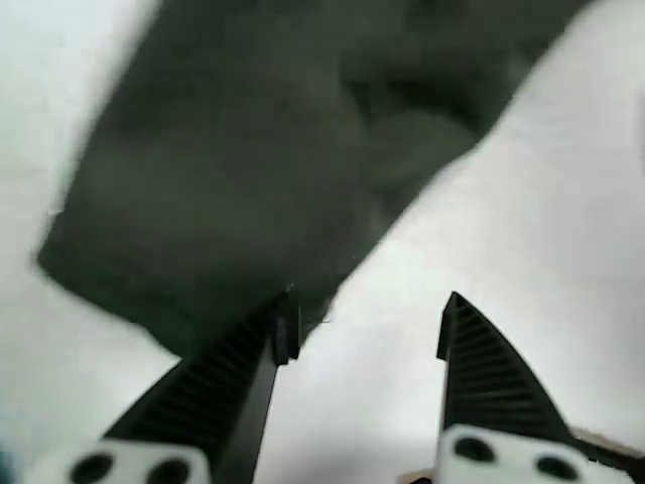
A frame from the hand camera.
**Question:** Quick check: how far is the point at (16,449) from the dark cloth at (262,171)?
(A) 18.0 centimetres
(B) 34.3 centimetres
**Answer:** A

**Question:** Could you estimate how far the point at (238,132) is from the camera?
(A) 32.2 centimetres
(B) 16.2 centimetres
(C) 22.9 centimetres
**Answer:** B

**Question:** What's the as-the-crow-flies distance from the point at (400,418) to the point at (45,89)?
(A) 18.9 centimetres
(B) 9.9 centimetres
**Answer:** A

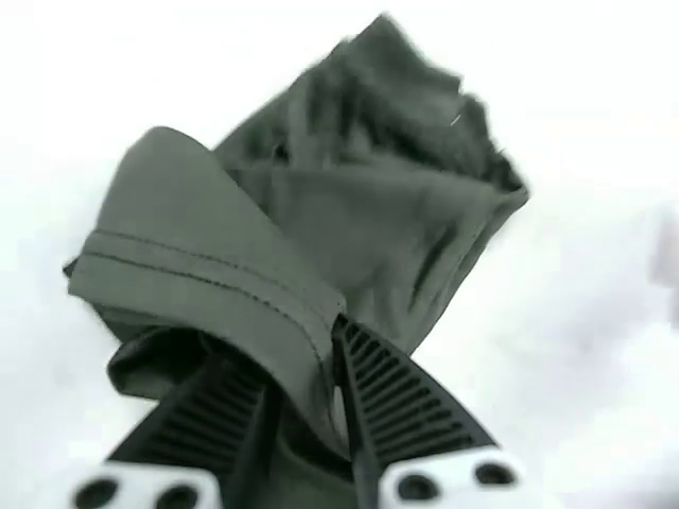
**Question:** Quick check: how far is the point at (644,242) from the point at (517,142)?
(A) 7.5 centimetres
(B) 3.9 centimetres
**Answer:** A

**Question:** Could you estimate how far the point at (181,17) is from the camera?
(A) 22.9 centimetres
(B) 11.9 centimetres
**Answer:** A

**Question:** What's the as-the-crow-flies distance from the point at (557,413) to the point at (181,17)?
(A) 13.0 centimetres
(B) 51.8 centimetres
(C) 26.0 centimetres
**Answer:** C

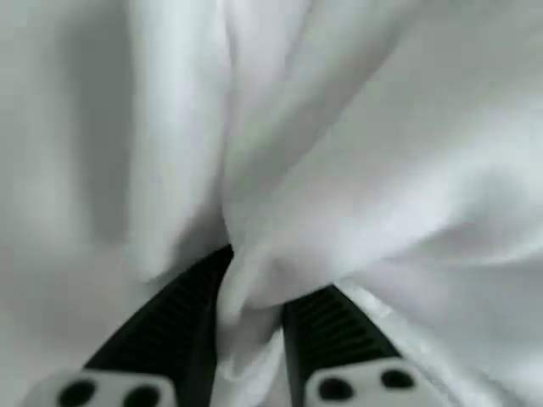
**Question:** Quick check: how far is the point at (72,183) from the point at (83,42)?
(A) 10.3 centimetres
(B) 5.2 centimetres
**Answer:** B

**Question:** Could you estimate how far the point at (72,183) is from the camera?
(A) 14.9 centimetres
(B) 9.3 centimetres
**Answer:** A

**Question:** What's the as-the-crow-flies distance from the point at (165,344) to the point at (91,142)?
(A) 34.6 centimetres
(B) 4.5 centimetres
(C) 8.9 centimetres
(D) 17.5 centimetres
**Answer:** C

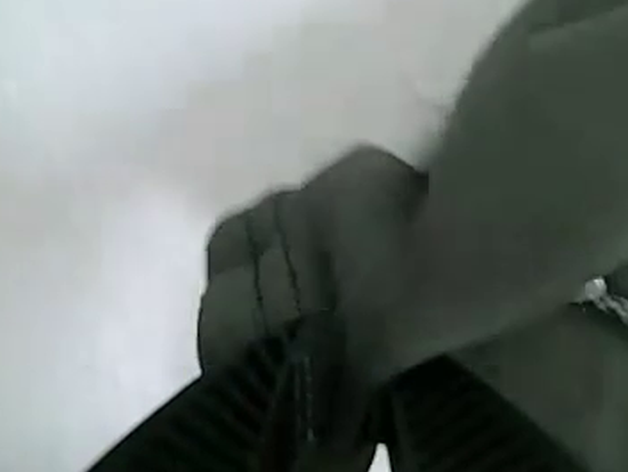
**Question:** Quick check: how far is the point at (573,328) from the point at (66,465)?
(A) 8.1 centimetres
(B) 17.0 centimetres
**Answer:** B

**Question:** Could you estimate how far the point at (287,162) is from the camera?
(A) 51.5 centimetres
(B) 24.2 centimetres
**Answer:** B

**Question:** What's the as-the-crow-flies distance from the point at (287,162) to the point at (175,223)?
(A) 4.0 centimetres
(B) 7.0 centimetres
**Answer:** A

